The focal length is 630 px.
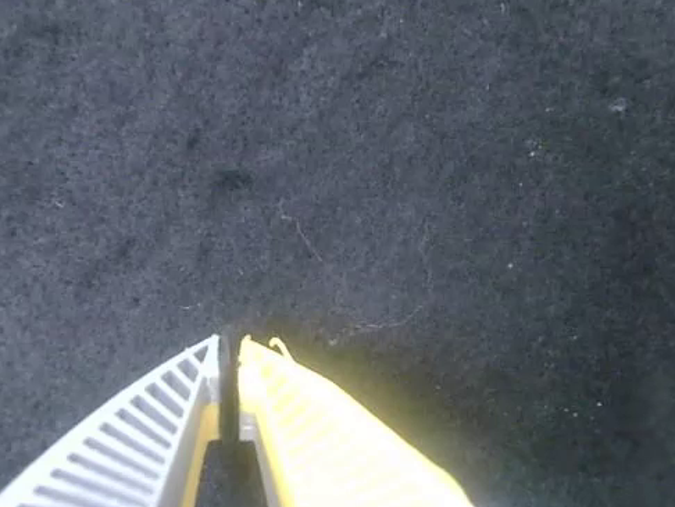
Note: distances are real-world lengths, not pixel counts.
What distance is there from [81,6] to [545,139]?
0.358 feet

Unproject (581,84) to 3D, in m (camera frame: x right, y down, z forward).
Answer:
(0.055, -0.038, 0.147)

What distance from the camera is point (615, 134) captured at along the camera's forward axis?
146 millimetres

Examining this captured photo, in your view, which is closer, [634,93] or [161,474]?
[161,474]

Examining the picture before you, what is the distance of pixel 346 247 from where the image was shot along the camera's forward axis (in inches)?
5.53

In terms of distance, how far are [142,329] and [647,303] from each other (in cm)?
11.8

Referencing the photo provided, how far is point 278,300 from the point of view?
13.9 centimetres

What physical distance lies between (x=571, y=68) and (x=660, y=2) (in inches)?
1.04

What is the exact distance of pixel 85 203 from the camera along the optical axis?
0.449 ft

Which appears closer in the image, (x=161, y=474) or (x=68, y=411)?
(x=161, y=474)

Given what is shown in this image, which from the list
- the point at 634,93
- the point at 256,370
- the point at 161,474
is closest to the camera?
the point at 161,474

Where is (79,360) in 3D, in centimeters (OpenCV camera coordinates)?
(-5.6, 2.3, 13.5)

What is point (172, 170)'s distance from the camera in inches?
5.46

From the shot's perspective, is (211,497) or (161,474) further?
(211,497)

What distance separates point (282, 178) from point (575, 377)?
0.267 feet

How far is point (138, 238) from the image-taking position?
0.137 meters

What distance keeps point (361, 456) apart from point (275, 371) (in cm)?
2.8

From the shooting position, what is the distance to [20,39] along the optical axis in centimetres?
13.8

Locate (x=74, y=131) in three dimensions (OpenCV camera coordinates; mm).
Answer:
(-59, -27, 137)

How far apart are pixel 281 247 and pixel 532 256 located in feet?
0.183

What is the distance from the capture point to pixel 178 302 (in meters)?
0.137

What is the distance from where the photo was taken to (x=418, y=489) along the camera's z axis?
0.084m

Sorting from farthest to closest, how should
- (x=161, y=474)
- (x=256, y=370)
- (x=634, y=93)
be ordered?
1. (x=634, y=93)
2. (x=256, y=370)
3. (x=161, y=474)
